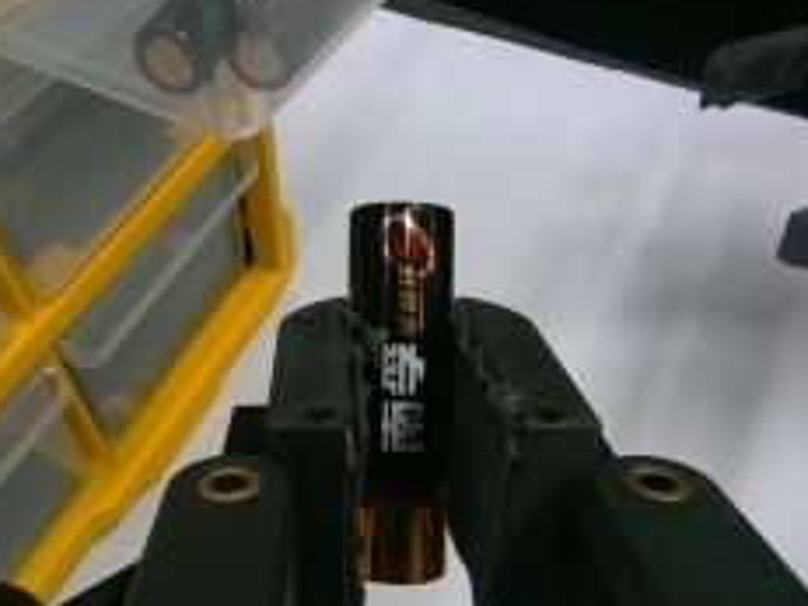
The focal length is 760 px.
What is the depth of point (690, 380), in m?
0.355
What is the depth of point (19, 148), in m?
0.202
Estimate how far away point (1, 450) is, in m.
0.230
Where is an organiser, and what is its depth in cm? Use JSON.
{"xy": [187, 15], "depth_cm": 11.9}
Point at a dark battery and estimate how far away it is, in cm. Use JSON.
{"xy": [397, 229], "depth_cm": 8.9}
